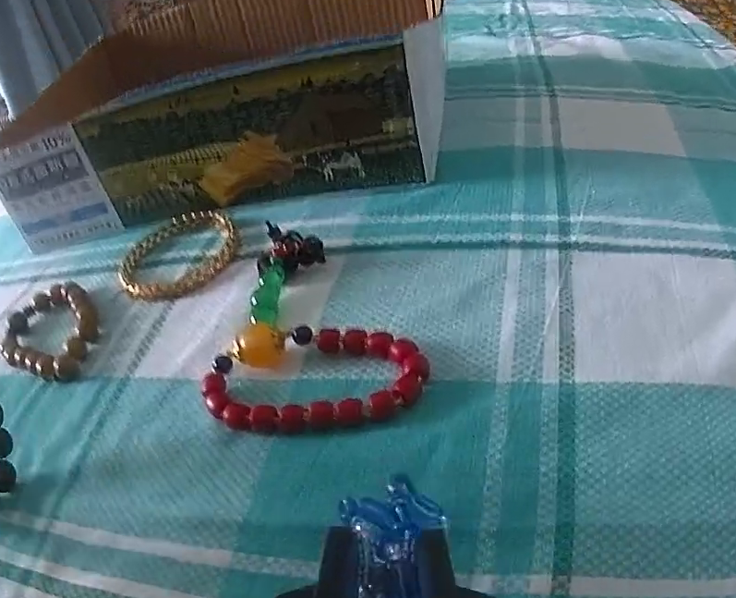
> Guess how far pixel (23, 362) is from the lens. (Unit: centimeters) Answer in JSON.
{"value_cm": 25}
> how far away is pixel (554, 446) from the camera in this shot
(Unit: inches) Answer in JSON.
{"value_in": 7}
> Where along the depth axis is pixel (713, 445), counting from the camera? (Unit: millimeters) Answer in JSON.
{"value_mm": 153}
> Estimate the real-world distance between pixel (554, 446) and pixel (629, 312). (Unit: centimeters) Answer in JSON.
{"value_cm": 7}
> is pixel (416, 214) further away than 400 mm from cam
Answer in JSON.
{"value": false}
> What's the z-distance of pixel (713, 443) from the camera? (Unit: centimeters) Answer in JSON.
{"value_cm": 15}
